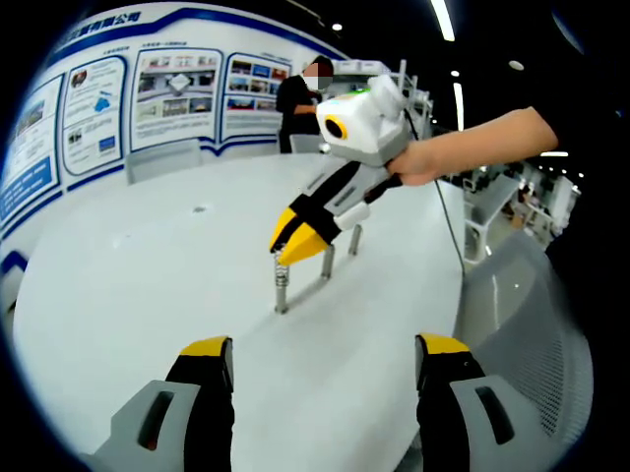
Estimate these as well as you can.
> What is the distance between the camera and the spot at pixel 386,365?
The depth is 20.3 cm.
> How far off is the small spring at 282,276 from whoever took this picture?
Looks like 22.6 cm.
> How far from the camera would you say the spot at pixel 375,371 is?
I'd estimate 19.6 cm.
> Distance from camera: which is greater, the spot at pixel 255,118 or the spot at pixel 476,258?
Looks like the spot at pixel 255,118.
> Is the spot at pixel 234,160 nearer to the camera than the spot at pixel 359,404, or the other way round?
the spot at pixel 359,404
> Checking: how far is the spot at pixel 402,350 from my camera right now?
It's about 22.1 cm away.
